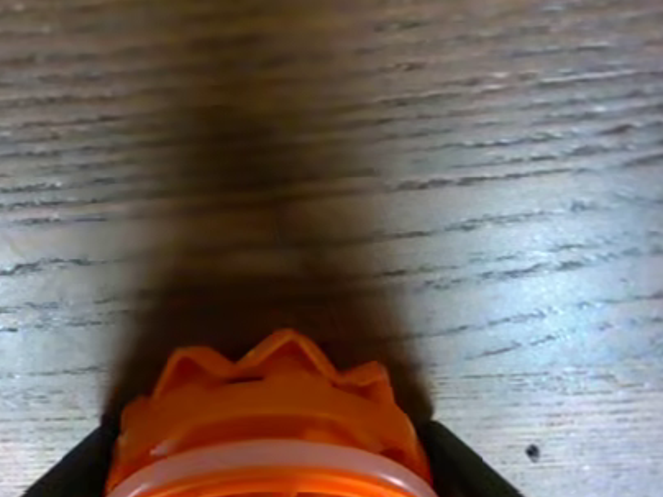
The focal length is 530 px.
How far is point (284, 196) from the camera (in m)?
0.07
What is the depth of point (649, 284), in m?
0.08
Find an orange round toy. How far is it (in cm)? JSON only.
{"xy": [269, 466], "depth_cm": 6.7}
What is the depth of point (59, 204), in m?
0.07
